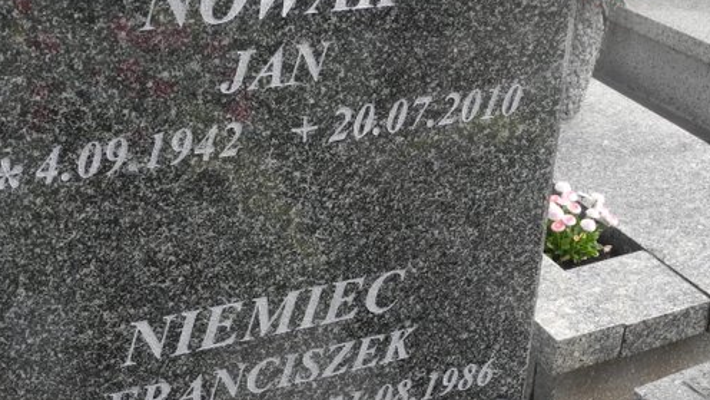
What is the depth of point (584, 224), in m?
2.433
